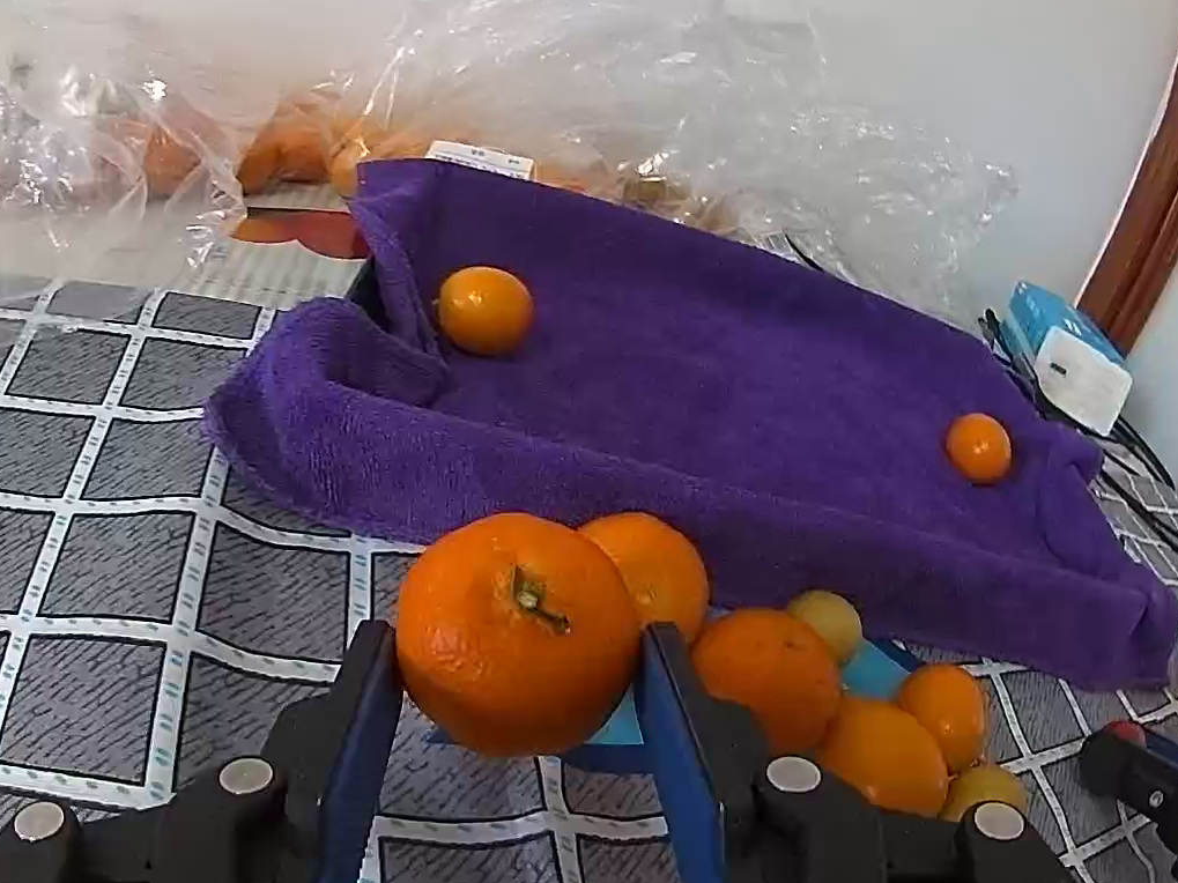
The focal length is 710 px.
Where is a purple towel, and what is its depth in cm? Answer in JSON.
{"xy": [711, 384], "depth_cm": 28.3}
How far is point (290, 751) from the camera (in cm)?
8.1
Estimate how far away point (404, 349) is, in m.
0.219
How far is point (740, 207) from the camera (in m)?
0.368
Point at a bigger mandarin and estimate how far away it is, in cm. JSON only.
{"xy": [518, 624], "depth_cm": 10.3}
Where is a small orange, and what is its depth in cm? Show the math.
Pixel: (666, 577)
Edges: (618, 513), (700, 629)
Size in the image = sqrt((700 - 618)**2 + (629 - 513)**2) = 142 px
Physical size ~ 3.4 cm
Depth = focal length * physical size / size in the image = 710 * 3.4 / 142 = 17.0 cm
